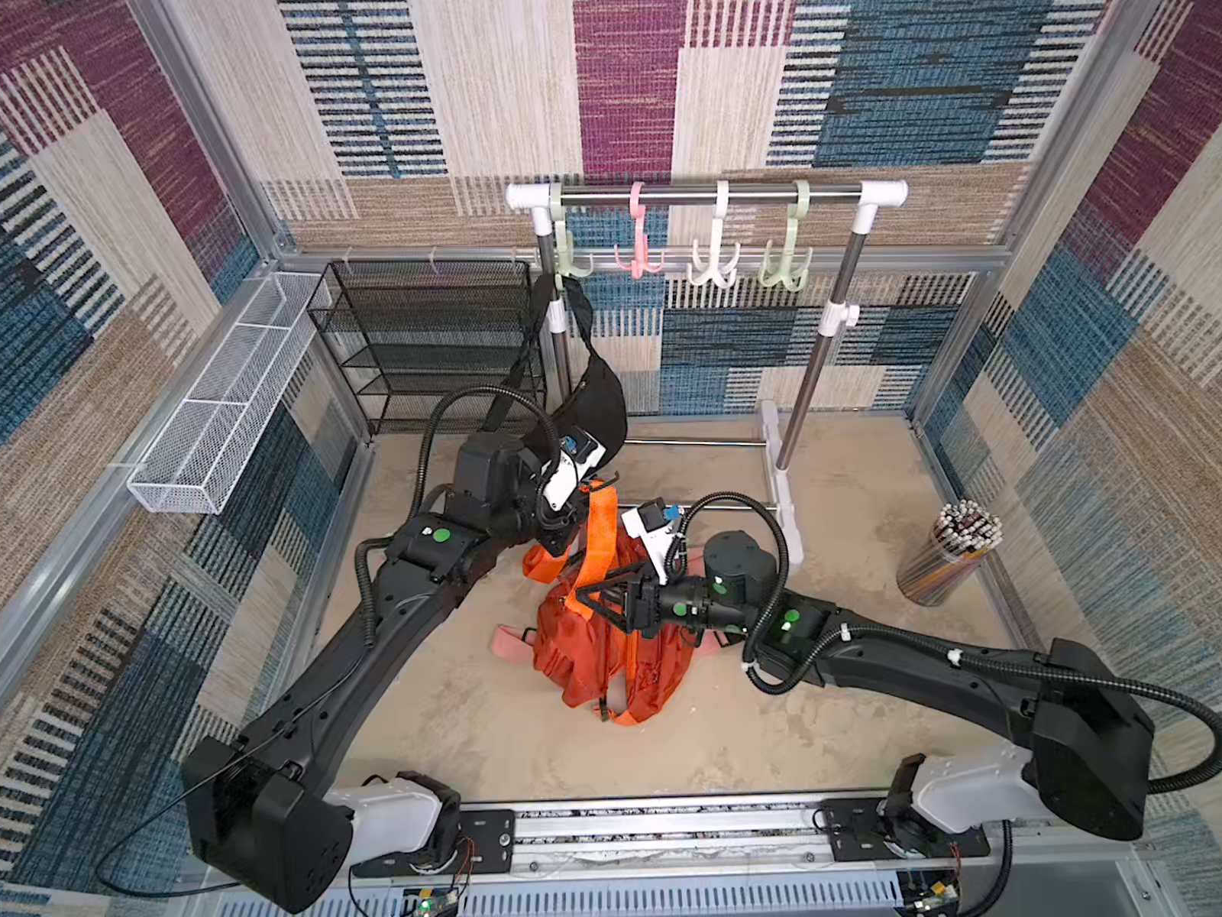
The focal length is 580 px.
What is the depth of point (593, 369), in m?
0.883
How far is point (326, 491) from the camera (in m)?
1.120
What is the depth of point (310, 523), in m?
1.064
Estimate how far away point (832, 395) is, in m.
1.237
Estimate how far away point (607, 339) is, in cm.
111.8
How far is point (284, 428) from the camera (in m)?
0.988
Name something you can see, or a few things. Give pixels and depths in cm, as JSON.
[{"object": "white hook", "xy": [727, 270], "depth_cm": 77.9}, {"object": "black mesh shelf rack", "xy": [396, 335], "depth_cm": 110.5}, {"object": "white wire basket", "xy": [270, 321], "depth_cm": 90.7}]
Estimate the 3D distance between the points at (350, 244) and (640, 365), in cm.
55.1
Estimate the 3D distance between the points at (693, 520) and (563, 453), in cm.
16.6
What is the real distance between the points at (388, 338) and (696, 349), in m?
0.595
